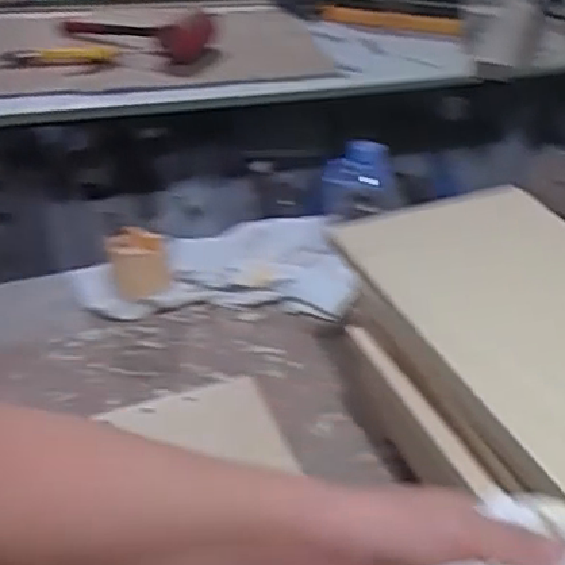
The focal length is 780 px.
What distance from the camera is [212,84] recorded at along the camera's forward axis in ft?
4.805

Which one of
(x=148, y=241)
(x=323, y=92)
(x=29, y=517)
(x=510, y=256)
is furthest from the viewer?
(x=323, y=92)

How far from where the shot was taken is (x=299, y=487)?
1.272 feet

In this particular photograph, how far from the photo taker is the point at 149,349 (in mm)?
808

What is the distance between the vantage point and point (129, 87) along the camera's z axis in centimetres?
146.6

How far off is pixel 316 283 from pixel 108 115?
2.484 feet

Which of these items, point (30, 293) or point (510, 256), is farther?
point (30, 293)

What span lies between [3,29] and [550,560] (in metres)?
1.776

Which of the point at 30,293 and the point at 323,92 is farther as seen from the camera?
the point at 323,92

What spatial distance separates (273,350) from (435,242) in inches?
8.43

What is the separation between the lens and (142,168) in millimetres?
1892

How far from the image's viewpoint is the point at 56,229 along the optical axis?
1919 mm

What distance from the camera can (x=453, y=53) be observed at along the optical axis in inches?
65.67

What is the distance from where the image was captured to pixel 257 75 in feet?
4.916

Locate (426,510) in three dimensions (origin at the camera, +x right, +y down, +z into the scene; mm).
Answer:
(71, 110, 382)

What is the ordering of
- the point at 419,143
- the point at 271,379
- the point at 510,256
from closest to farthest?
1. the point at 510,256
2. the point at 271,379
3. the point at 419,143

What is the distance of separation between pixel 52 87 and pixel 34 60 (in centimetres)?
8.6

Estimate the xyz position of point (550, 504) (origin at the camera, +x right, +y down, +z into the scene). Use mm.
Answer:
(139, 115, 396)

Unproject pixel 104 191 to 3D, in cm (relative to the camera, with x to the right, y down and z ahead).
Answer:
(-39.1, -21.4, 189.4)

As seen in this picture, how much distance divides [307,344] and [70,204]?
1224 millimetres

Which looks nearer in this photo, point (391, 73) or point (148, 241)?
point (148, 241)

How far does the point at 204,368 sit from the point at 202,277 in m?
0.119

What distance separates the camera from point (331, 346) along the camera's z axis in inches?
31.18
